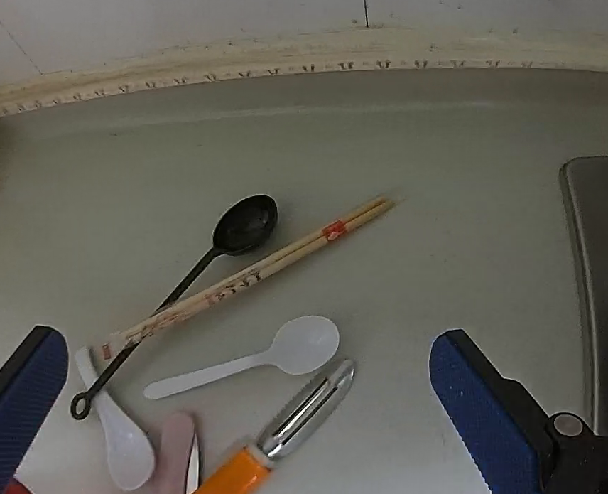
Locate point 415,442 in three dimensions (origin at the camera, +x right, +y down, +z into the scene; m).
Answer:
(0.070, 0.119, 0.242)

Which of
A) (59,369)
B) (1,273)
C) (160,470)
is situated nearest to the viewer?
(59,369)

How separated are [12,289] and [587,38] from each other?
0.530 m

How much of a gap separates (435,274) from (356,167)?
9.9cm

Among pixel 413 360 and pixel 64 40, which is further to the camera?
pixel 64 40

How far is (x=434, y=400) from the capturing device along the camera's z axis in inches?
9.85

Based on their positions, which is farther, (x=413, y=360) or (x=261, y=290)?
(x=261, y=290)

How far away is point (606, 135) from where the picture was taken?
294 mm

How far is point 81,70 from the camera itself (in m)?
0.336

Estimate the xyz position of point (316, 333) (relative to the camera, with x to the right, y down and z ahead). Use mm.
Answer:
(8, 54, 268)

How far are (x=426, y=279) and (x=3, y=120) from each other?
17.58 inches

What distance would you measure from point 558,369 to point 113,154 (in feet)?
1.306

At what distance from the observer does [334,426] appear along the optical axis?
0.831ft

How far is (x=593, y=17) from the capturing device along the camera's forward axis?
245mm

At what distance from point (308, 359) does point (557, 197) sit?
0.701 feet

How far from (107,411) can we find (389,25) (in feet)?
1.110

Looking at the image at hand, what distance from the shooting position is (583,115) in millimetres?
303

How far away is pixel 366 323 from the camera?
275 mm

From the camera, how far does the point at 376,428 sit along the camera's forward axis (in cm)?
24.9

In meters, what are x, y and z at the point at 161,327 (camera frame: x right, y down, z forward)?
(-0.093, 0.055, 0.276)

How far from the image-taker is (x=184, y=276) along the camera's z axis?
1.008 feet

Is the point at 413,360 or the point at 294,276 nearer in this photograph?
the point at 413,360

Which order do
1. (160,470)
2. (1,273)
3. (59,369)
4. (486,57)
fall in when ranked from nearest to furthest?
(59,369) → (160,470) → (486,57) → (1,273)
